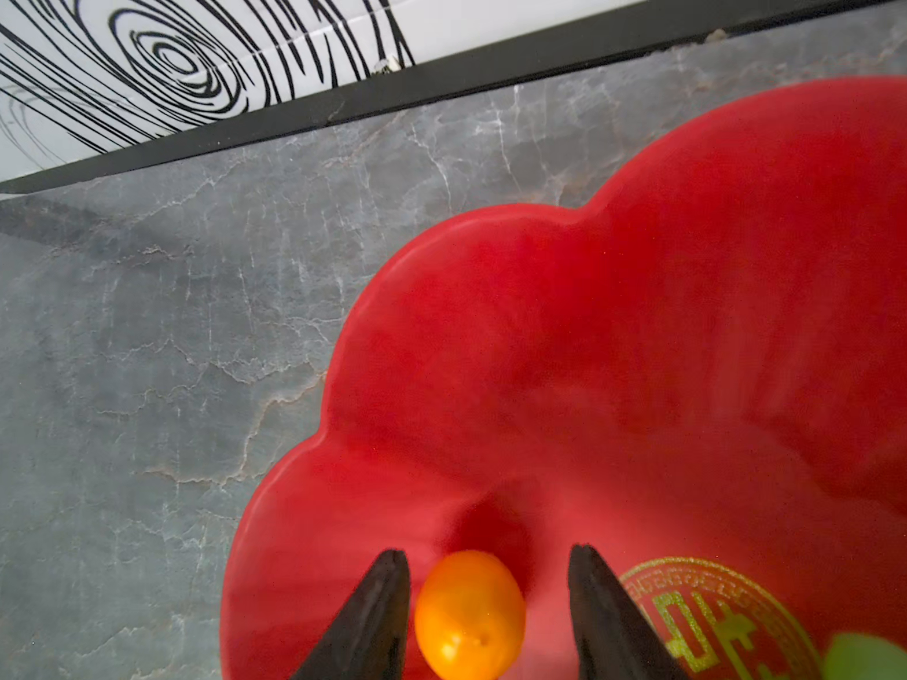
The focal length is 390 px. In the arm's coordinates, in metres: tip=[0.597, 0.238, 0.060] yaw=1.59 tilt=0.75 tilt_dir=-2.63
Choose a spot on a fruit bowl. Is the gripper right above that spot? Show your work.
Fruit bowl: at (724, 374)
Going straight down, the gripper lands at: (529, 528)
Offset right in the picture ~ 0.059 m
Offset up in the picture ~ 0.044 m
Picture right, in the arm's axes = (cos(yaw), sin(yaw)) = (cos(1.59), sin(1.59)) = (-0.019, 1.000)
Picture up, in the arm's axes = (-sin(yaw), cos(yaw)) = (-1.000, -0.019)
Move = offset right * picture right + offset up * picture up = 0.059 * (-0.019, 1.000) + 0.044 * (-1.000, -0.019) = (-0.045, 0.058) m
Goal = tip + move = (0.597, 0.238) + (-0.045, 0.058) = (0.552, 0.296) m
Distance to move = sqrt((-0.045)**2 + 0.058**2) = 0.073 m
Lined up (within 0.02 m)? 0.073 >= 0.02, so no
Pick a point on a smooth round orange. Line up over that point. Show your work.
Smooth round orange: at (469, 613)
Going straight down, the gripper lands at: (529, 528)
Offset right in the picture ~ -0.009 m
Offset up in the picture ~ -0.016 m
Picture right, in the arm's axes = (cos(yaw), sin(yaw)) = (cos(1.59), sin(1.59)) = (-0.019, 1.000)
Picture up, in the arm's axes = (-sin(yaw), cos(yaw)) = (-1.000, -0.019)
Move = offset right * picture right + offset up * picture up = -0.009 * (-0.019, 1.000) + (-0.016) * (-1.000, -0.019) = (0.016, -0.009) m
Goal = tip + move = (0.597, 0.238) + (0.016, -0.009) = (0.613, 0.229) m
Distance to move = sqrt(0.016**2 + (-0.009)**2) = 0.018 m
Lined up already (within 0.02 m)? 0.018 < 0.02, so yes
